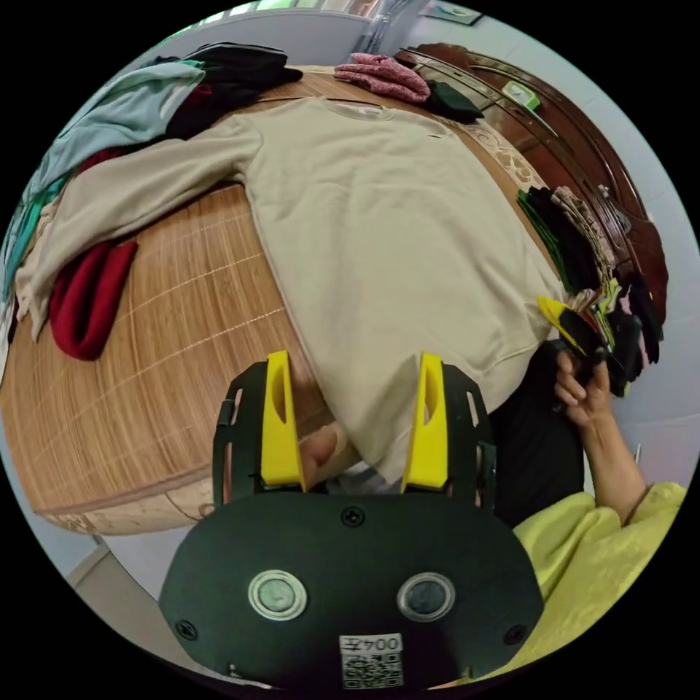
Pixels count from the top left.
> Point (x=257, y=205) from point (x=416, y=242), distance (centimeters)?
24.7 centimeters
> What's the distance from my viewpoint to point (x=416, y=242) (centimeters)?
28.4 centimeters
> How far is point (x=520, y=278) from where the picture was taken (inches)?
13.4 inches
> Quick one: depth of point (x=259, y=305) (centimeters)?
21.8 centimeters
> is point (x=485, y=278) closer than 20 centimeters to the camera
Nope
